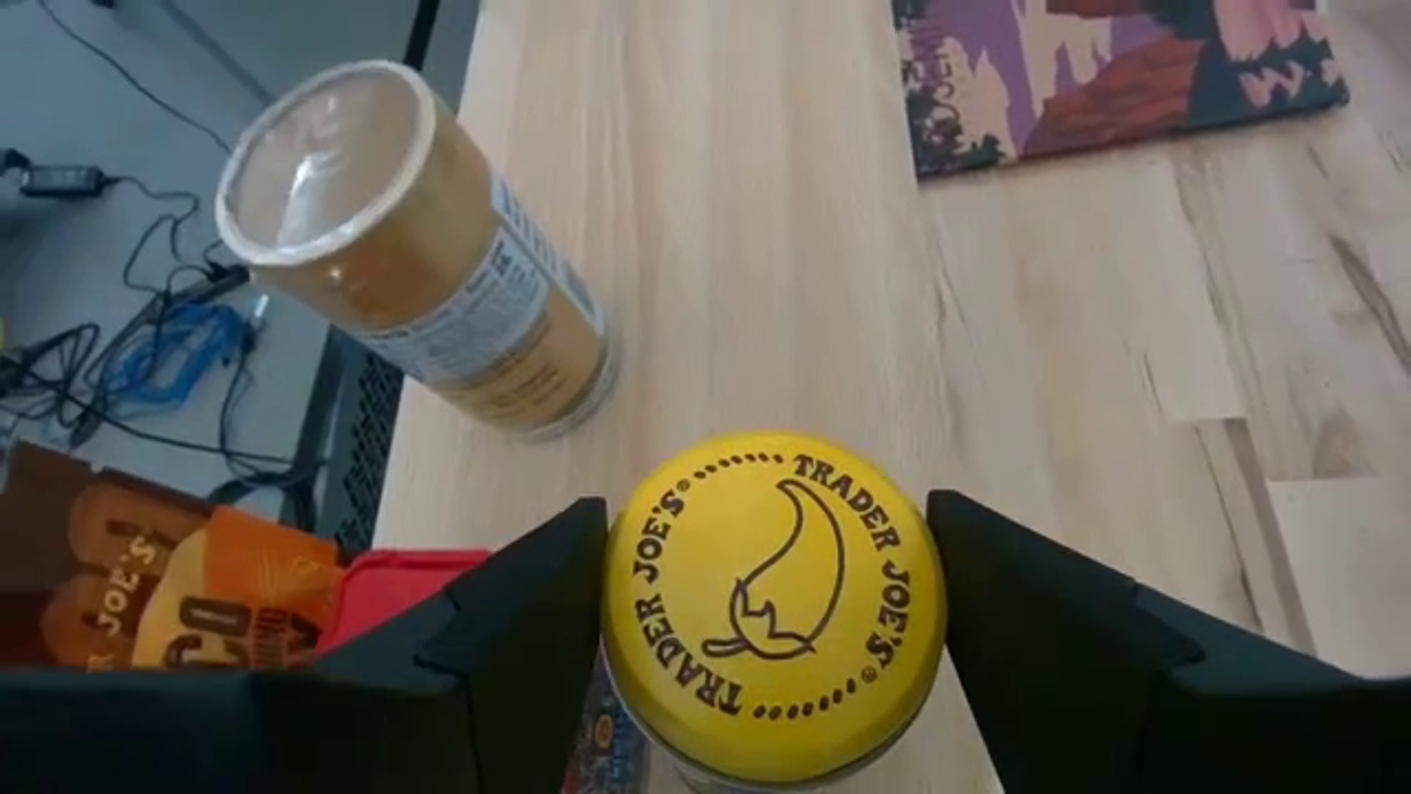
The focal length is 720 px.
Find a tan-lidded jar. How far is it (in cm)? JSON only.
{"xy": [369, 217], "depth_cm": 14.8}
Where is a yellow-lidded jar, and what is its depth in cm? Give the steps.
Position in the image: (777, 587)
Edge pixels: (605, 610), (944, 610)
Size in the image = 944 - 605 = 339 px
Physical size ~ 4.5 cm
Depth = focal length * physical size / size in the image = 720 * 4.5 / 339 = 9.6 cm
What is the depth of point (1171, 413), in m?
0.33
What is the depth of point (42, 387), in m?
1.73
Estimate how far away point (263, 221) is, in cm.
16.0
